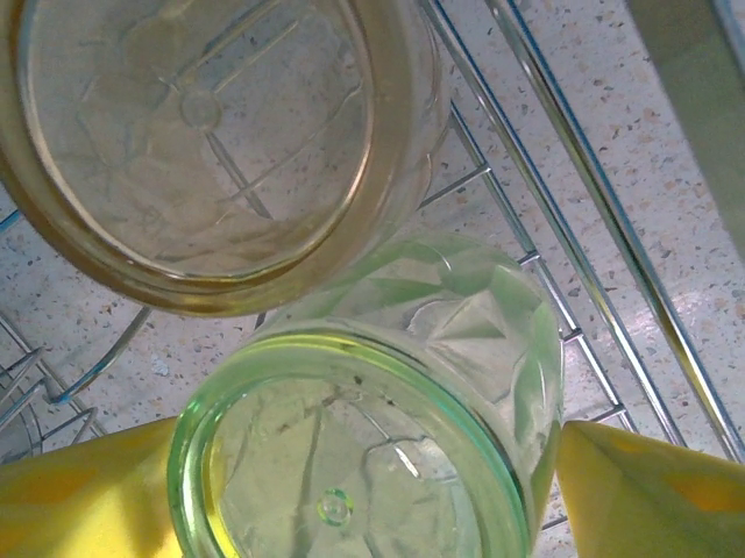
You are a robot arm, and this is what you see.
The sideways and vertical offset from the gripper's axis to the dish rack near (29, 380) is 16.1cm left and 6.3cm down.
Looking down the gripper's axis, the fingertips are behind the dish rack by 9.2cm.
